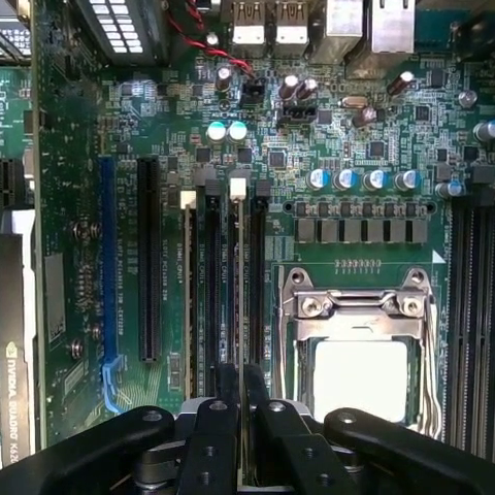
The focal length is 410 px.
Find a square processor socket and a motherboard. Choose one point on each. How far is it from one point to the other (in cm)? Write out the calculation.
Square processor socket: at (371, 387), depth ≈ 18.4 cm
Motherboard: at (120, 217), depth ≈ 18.5 cm
Difference across the image ≈ 13.8 cm
Depth difference = 18.5 - 18.4 = 0.1 cm
Straight-line distance = √(difference across the image² + depth difference²) = √(13.8² + 0.1²) = 13.8 cm
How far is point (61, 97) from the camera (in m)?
0.128
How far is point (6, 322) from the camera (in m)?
0.117
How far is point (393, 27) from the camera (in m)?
0.153
